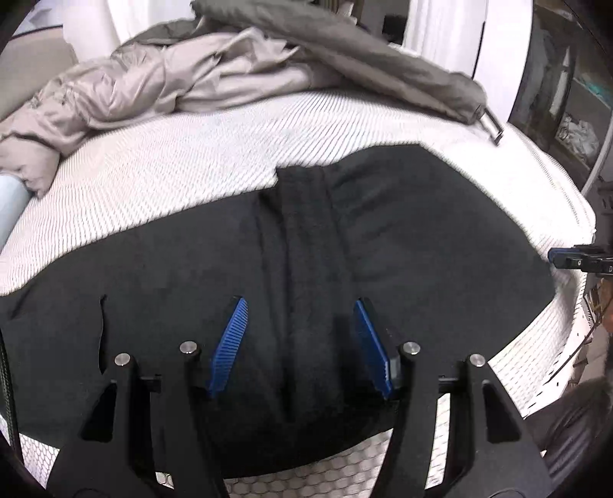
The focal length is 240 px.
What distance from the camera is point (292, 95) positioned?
21.66 inches

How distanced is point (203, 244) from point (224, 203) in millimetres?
58

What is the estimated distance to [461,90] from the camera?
47.1 centimetres

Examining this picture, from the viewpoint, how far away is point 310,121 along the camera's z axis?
435 mm

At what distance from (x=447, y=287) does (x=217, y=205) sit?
22.9 centimetres

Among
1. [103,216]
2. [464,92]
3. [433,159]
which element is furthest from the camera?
[464,92]

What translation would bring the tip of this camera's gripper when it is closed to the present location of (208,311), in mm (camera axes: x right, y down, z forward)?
(-64, 13, 24)

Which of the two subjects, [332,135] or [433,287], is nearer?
[433,287]

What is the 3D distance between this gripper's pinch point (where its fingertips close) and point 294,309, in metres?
0.021

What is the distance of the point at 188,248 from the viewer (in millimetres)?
191

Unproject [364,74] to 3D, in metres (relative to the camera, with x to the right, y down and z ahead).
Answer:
(0.171, -0.449, 0.493)

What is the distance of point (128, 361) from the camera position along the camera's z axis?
0.063 metres

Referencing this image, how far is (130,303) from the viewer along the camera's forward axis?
5.84 inches

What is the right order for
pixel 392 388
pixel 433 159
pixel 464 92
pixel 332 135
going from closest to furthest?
pixel 392 388 → pixel 433 159 → pixel 332 135 → pixel 464 92

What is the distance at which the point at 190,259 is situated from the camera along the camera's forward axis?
0.603 feet

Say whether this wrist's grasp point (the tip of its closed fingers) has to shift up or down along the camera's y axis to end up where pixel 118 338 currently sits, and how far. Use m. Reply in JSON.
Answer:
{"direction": "down", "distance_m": 0.036}

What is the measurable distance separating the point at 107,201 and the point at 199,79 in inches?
14.43

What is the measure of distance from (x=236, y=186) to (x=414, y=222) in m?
0.212

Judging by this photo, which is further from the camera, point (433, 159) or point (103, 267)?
point (433, 159)

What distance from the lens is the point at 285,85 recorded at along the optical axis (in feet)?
1.692

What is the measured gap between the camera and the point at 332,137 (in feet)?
1.281

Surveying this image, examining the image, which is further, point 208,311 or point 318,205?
point 318,205

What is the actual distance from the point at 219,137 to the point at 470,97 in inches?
28.90

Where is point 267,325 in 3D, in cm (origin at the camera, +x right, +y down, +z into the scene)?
(-2.1, 5.3, 14.8)

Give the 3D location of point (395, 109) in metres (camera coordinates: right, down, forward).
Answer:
(0.267, -0.373, 0.541)

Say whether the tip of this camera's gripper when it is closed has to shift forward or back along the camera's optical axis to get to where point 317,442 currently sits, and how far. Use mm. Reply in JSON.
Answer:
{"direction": "back", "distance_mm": 29}

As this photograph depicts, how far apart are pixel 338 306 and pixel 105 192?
0.381m
